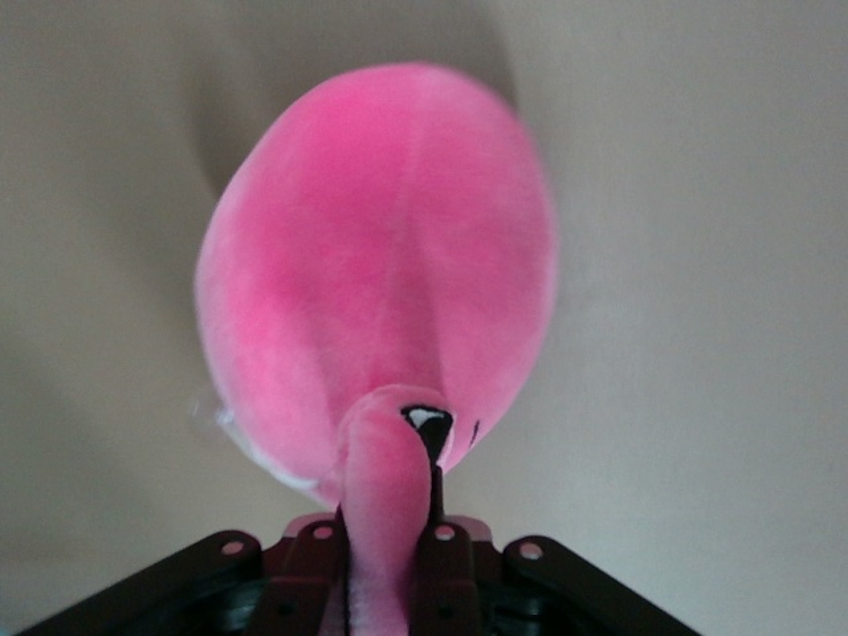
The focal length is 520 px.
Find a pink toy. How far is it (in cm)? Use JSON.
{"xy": [378, 264], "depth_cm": 15.8}
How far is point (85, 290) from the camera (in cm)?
30.2
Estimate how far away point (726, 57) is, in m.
0.197
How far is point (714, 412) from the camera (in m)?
0.310
